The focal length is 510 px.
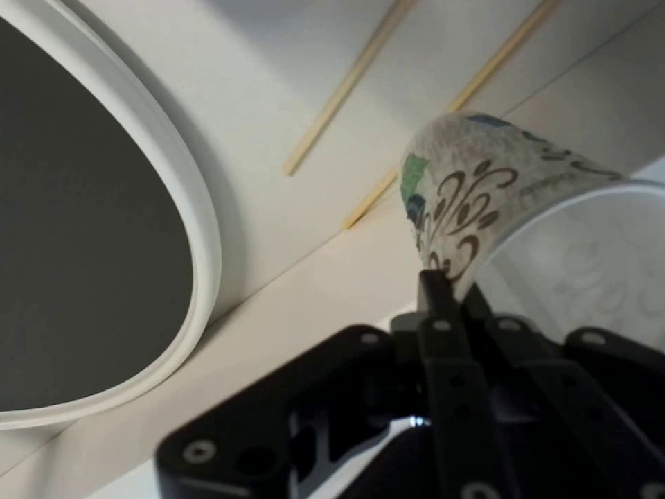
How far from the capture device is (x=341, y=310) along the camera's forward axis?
335 millimetres

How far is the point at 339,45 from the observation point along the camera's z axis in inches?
11.35

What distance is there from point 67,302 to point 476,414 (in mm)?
376

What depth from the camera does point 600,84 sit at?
282mm

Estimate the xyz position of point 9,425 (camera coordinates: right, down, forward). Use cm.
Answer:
(-30.2, 16.5, 48.6)

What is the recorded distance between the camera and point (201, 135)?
1.056 ft

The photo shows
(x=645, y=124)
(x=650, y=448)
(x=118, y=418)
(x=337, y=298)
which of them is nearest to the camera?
(x=650, y=448)

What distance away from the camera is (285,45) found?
0.940 ft

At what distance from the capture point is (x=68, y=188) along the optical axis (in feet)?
1.05

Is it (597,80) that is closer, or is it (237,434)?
(237,434)

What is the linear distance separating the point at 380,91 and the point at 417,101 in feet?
0.08

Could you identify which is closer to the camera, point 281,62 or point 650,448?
point 650,448

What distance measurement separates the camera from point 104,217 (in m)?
0.34

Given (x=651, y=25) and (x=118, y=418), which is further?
(x=118, y=418)

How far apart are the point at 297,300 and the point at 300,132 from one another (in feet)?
0.41

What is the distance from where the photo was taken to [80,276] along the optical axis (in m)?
0.37

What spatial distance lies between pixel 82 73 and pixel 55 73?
20 mm

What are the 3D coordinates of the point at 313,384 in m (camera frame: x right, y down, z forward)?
(-0.004, 0.027, 0.102)

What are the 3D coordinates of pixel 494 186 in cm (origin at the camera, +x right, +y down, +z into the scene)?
(5.0, -1.9, 15.5)

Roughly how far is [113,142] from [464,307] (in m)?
0.24

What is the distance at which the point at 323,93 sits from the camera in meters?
0.31

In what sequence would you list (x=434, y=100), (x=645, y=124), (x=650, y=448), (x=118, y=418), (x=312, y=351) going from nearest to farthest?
1. (x=650, y=448)
2. (x=312, y=351)
3. (x=645, y=124)
4. (x=434, y=100)
5. (x=118, y=418)

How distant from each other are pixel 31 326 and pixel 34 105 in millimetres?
200
